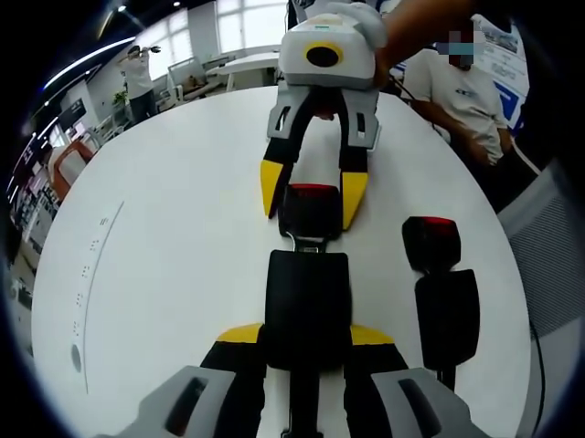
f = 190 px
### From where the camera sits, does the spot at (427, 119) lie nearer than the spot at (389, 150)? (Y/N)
N

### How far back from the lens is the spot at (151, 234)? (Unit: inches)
6.5 inches

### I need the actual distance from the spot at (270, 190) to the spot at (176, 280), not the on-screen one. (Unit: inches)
4.5 inches

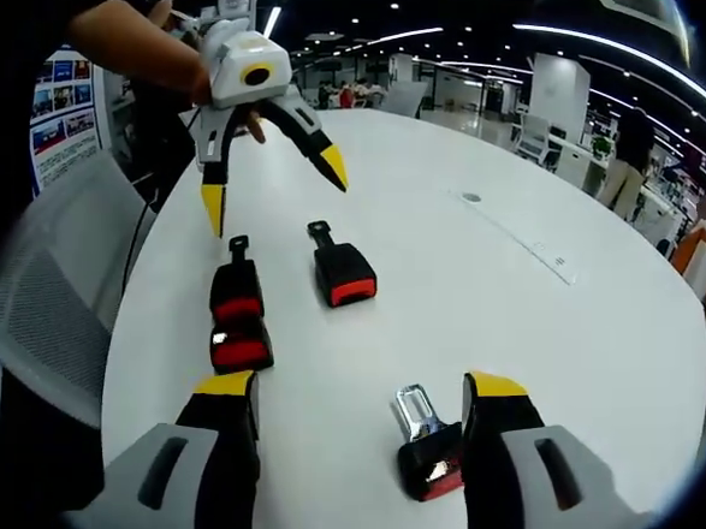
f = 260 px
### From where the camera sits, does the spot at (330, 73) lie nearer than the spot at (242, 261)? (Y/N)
N

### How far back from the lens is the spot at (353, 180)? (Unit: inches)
19.2 inches

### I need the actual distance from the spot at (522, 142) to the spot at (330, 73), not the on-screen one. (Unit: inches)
190.9 inches

